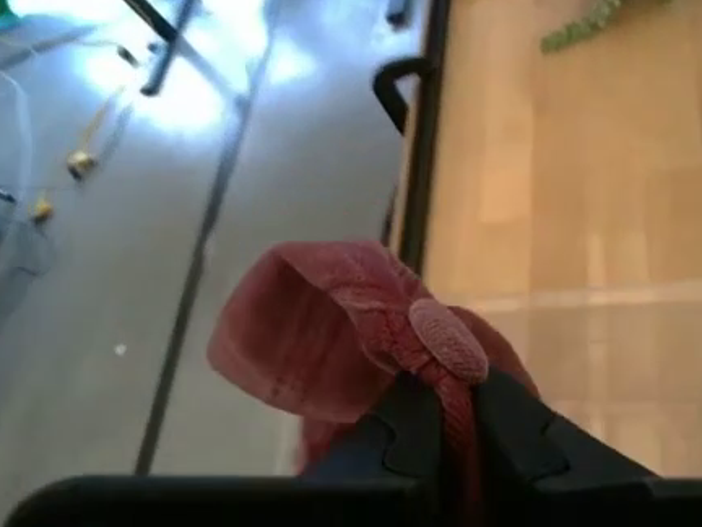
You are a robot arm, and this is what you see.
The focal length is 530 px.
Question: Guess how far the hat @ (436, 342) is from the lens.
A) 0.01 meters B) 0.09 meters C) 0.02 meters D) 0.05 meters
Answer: B

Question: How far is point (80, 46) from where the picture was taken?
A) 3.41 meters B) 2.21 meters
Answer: A

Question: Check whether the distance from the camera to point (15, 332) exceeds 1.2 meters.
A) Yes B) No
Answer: A

